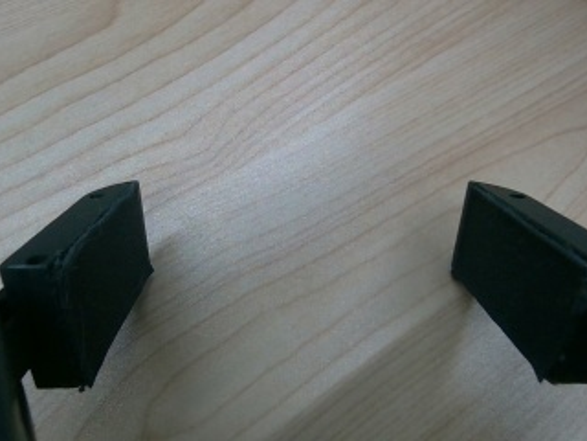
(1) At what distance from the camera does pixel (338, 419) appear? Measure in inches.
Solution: 3.7 inches, roughly.
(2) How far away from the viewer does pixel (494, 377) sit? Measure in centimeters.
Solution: It's about 9.9 centimeters away.
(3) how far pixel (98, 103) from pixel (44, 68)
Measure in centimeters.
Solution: Just about 2.4 centimeters.
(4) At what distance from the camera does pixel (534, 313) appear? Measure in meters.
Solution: Around 0.076 meters.
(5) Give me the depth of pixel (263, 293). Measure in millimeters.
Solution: Somewhere near 104 millimeters.
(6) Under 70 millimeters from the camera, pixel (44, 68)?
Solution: No
